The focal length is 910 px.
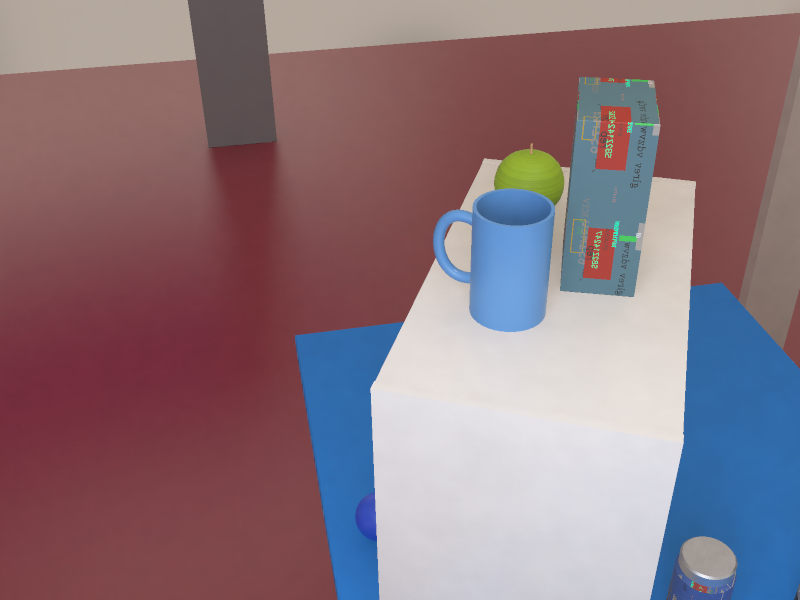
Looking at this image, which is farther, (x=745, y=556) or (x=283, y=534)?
(x=283, y=534)

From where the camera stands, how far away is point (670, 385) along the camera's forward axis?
704 millimetres

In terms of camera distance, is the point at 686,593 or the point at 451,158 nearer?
the point at 686,593

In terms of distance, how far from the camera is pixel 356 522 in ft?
3.428

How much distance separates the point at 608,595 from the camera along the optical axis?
757 millimetres

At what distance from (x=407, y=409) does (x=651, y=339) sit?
0.214 metres

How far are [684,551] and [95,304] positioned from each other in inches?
98.12

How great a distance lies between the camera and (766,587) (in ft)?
3.273

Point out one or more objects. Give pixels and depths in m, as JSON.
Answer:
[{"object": "box", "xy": [609, 185], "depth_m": 0.750}, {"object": "jar", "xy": [703, 571], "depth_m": 0.899}]

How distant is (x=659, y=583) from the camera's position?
1.004m

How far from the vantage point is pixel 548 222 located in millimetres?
720

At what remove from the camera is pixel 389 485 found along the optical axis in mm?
759

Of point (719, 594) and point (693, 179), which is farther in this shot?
point (693, 179)

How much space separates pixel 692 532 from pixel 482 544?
40.8cm

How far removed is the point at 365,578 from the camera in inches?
39.98

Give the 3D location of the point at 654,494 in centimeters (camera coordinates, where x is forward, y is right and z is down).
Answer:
(68.3, 19.1, 14.6)

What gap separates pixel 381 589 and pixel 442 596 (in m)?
0.058

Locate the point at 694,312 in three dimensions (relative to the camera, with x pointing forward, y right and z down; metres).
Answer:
(1.434, 0.463, 0.020)
